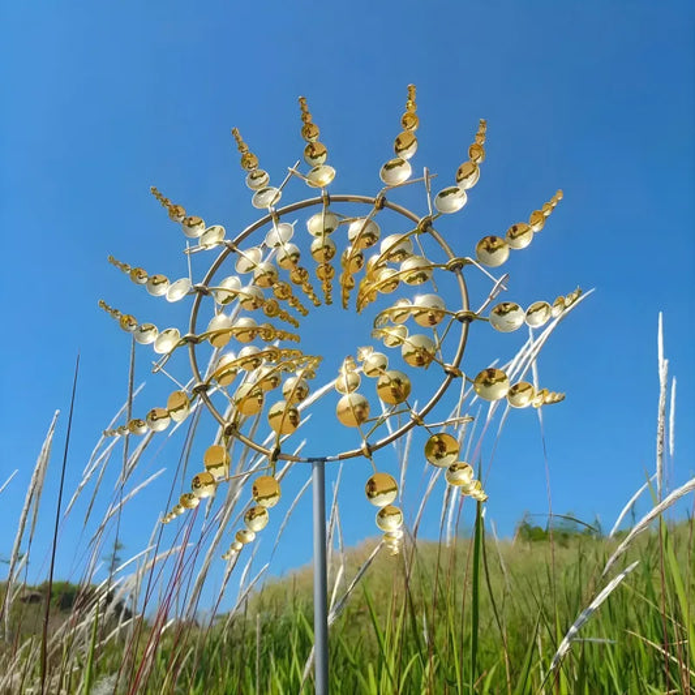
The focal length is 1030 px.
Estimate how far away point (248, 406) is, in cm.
74.4
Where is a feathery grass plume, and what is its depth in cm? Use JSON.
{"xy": [661, 410], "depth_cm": 88.5}
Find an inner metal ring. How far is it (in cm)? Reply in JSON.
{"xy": [415, 414], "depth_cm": 72.7}
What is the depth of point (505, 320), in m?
0.72
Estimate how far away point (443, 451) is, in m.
0.71
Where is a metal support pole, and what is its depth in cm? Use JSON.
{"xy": [320, 579], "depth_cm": 74.3}
